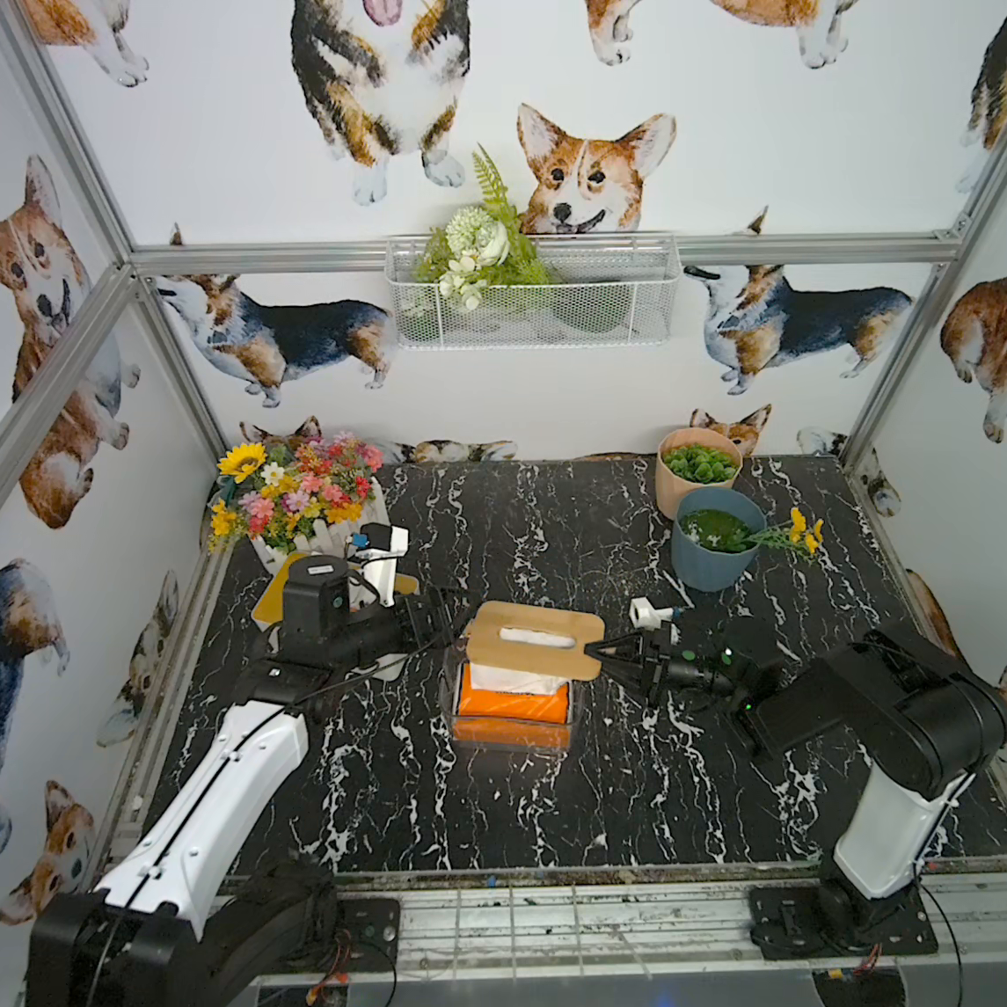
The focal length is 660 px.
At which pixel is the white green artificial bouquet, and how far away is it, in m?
(477, 247), 0.801 m
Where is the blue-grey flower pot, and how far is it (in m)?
(711, 544), 1.031 m
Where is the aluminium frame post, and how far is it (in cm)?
(959, 247), 93.5 cm
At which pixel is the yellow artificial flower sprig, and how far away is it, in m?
(792, 535), 0.935 m
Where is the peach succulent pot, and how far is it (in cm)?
(686, 459), 106.9 cm
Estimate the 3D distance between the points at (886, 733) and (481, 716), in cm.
48.5
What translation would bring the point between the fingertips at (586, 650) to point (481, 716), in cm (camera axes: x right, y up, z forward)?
-13.4, -9.0, 2.0
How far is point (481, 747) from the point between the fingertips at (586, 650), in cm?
20.8
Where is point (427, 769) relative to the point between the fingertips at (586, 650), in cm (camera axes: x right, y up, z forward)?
-20.7, -16.8, 4.2
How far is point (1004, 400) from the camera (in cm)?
90.5
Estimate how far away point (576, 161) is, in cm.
87.6
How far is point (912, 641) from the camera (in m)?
0.565
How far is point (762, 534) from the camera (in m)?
0.965
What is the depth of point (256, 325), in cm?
104.5
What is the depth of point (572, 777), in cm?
87.3
